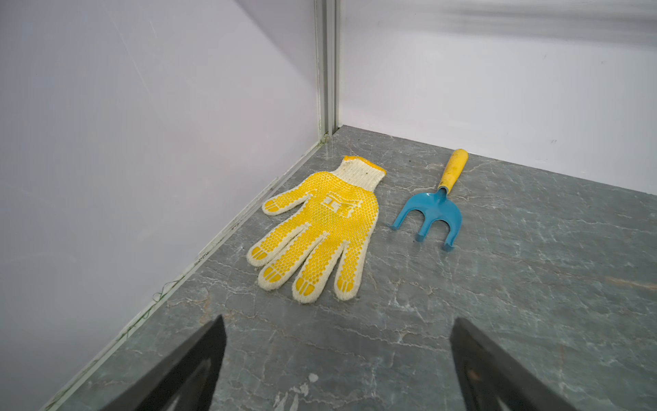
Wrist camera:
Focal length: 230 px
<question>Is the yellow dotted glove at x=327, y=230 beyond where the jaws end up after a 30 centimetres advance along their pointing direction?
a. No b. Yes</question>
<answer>a. No</answer>
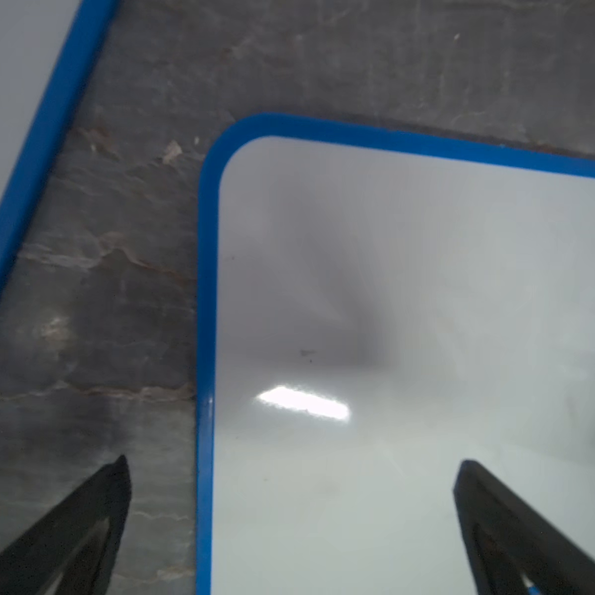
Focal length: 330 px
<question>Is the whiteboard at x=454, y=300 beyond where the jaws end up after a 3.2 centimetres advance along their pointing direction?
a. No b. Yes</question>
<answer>b. Yes</answer>
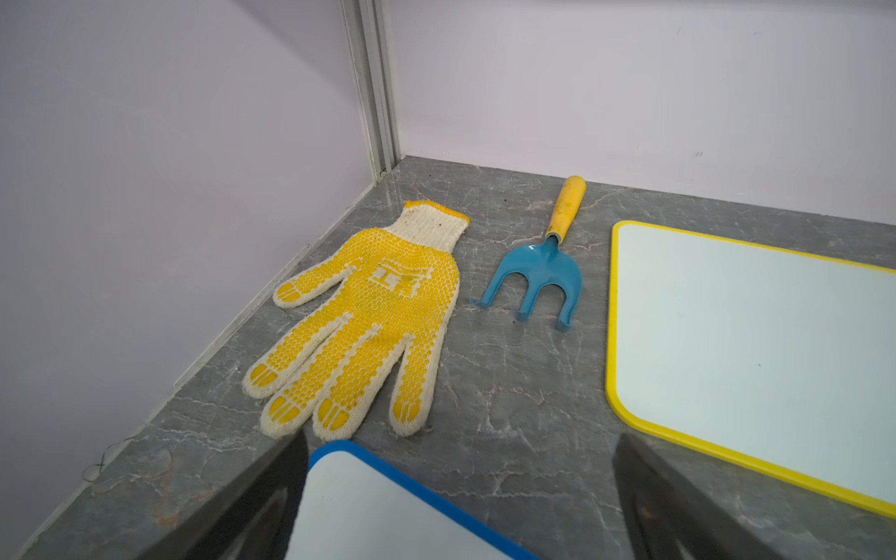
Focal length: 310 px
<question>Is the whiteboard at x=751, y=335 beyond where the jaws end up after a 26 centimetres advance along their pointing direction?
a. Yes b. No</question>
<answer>b. No</answer>
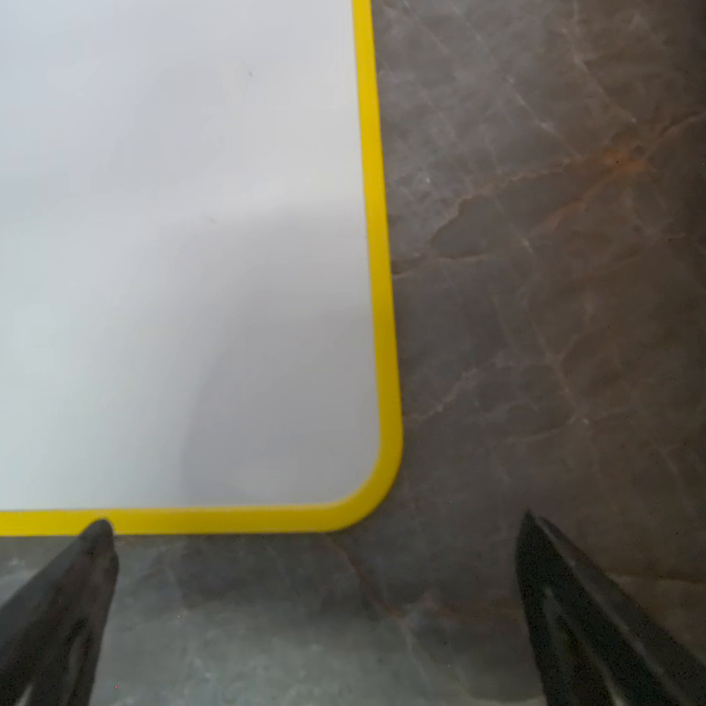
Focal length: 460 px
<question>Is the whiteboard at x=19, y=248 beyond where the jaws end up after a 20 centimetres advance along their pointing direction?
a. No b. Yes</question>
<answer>a. No</answer>
